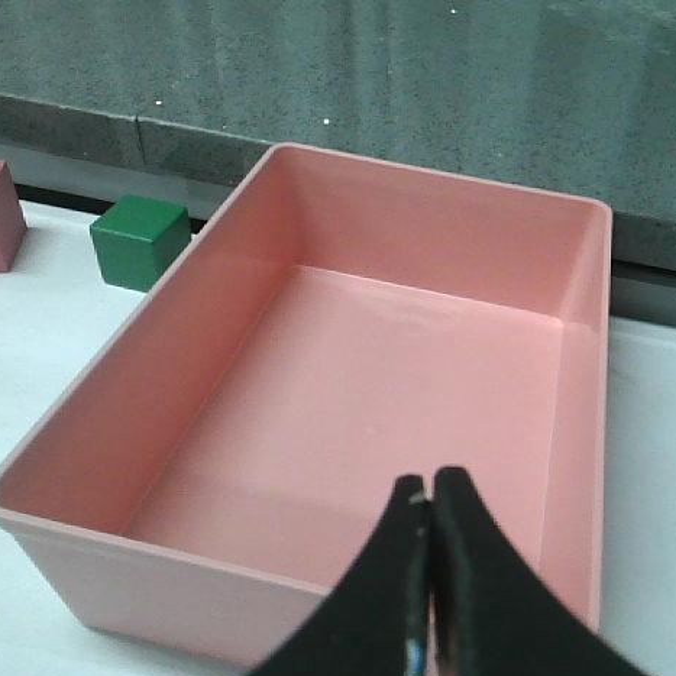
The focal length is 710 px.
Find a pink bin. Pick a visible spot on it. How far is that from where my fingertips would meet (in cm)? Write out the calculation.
Where the fingertips would meet: at (441, 524), depth ≈ 11.7 cm
Pink bin: at (589, 364), depth ≈ 39.0 cm
Forward = object depth - fingertip depth = 39.0 - 11.7 = 27.3 cm
Right of the fingertips ≈ 8.3 cm
Down from the fingertips ≈ -1.4 cm
Total distance = √(forward² + right² + down²) = √(27.3² + 8.3² + (-1.4)²) = 28.6 cm
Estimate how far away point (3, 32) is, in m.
0.619
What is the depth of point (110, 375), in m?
0.337
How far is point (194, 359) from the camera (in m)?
0.416
